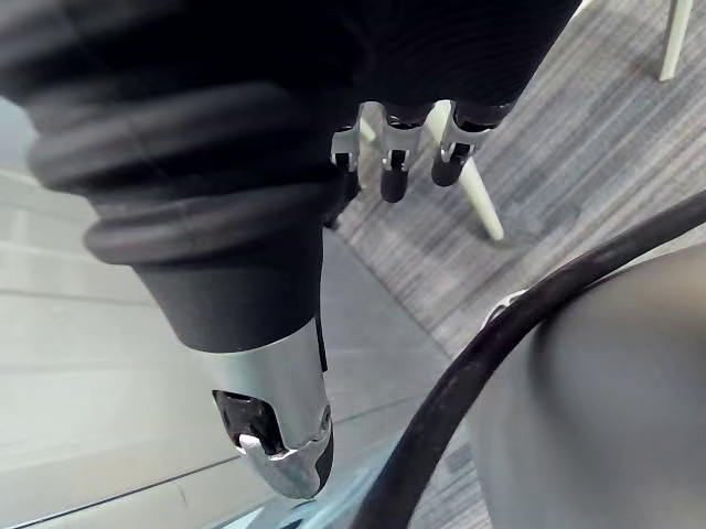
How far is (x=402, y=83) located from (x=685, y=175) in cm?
62.7

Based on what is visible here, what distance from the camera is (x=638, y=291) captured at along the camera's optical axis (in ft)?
0.227

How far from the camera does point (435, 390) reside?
0.070 m

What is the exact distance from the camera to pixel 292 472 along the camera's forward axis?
0.077 metres

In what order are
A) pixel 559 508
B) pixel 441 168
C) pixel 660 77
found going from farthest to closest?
pixel 660 77, pixel 441 168, pixel 559 508

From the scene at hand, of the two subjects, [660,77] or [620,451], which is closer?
[620,451]

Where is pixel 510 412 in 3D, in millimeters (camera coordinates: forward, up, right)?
(82, -34, 41)

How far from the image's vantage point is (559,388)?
71 mm

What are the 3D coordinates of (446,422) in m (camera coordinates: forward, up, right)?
(0.062, -0.028, 0.019)

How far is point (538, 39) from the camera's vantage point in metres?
0.070

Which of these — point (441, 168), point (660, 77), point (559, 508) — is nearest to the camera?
point (559, 508)

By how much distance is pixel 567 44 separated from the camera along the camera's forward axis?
583 millimetres

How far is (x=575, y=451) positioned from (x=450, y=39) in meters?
0.086

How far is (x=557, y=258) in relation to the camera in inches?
21.40

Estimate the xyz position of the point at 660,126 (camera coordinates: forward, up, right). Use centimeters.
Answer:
(49.1, 22.3, 47.2)

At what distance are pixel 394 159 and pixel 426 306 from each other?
540 millimetres

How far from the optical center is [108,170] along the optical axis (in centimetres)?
4.6

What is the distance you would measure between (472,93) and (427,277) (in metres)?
0.608

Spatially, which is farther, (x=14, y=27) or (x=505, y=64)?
(x=505, y=64)

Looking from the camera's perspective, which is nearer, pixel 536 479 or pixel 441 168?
pixel 536 479

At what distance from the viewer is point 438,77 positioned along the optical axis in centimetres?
7.3

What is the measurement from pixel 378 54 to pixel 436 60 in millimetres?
16
